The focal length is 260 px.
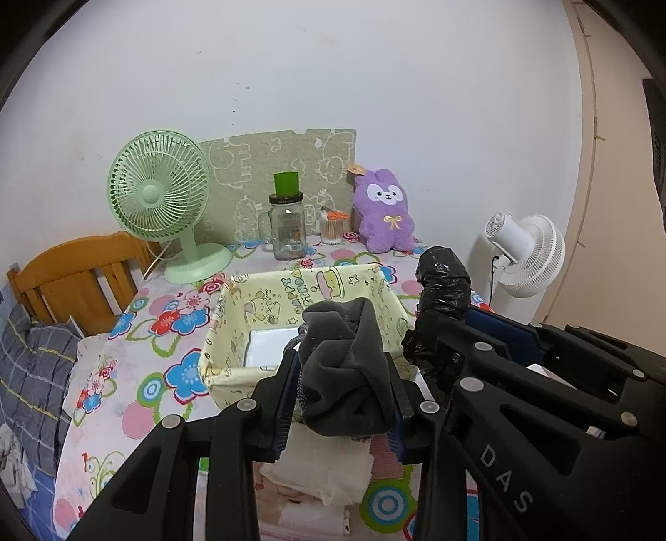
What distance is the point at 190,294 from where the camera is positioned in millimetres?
452

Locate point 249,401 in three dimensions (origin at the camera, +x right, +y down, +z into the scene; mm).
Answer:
(-29, 38, 78)

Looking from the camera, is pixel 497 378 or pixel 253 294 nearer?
pixel 497 378

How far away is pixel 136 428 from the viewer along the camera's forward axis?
0.692ft

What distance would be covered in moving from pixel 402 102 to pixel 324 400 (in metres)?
0.720

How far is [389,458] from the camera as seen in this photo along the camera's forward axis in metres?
0.212

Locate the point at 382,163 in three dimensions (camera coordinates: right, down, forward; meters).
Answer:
(0.126, -0.341, 0.617)

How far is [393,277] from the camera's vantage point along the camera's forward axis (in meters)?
0.495

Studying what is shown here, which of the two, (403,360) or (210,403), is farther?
(210,403)

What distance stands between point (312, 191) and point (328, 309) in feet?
1.936

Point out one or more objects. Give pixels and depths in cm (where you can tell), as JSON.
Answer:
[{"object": "bunched dark grey cloth", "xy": [349, 366], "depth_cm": 8.2}, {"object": "pale yellow fabric basket", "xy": [258, 303], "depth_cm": 32.7}, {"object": "purple plush", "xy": [384, 212], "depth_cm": 56.3}, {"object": "glass jar", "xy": [287, 227]}, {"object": "cotton-swab box", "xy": [335, 227], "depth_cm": 60.4}, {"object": "green fan", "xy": [160, 199], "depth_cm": 34.6}]

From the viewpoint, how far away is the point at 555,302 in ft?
3.072

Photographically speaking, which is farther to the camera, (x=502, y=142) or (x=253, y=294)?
(x=502, y=142)

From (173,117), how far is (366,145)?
510 mm

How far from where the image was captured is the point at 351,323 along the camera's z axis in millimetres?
99

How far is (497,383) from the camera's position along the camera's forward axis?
64 millimetres

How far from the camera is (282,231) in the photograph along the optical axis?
1.698ft

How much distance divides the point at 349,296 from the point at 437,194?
0.544 metres
